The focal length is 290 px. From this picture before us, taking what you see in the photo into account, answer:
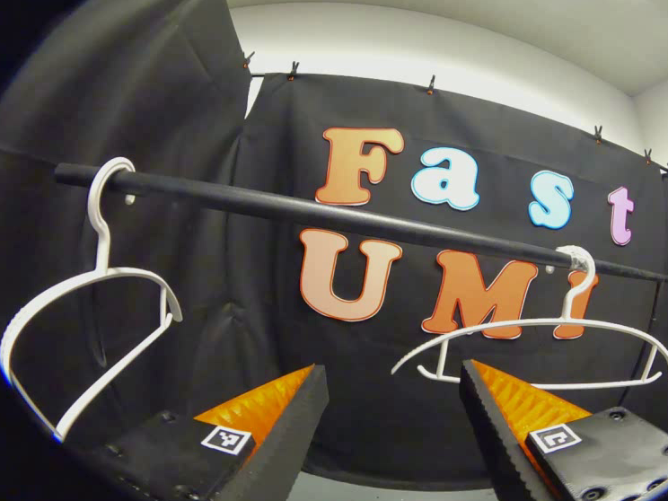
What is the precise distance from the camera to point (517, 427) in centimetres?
6.5

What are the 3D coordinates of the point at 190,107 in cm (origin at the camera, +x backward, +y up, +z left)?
(-73.4, 49.7, 49.0)

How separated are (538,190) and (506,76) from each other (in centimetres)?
71.8

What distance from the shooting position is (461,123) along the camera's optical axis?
3.141 ft

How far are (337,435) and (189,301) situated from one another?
820mm

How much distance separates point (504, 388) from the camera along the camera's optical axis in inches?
3.72

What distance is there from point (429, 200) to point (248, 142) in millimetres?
803

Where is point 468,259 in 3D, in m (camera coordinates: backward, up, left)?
(-0.887, -0.040, -0.447)

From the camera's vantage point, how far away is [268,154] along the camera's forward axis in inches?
43.61

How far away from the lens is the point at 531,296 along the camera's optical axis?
32.79 inches

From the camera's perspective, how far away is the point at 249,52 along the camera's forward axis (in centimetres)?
111.7

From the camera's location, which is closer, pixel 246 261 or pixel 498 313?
pixel 498 313

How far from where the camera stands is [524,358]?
808 mm

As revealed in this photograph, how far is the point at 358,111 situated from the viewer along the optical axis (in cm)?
105.0

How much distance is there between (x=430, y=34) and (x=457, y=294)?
4.826 feet

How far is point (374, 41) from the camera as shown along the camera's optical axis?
1.078 m

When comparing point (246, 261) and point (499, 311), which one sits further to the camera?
point (246, 261)

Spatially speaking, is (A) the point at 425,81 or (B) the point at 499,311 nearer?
(B) the point at 499,311

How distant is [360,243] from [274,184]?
17.42 inches

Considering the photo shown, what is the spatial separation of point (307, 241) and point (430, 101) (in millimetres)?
818

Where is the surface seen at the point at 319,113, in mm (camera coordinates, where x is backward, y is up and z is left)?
(-1082, 644, 87)
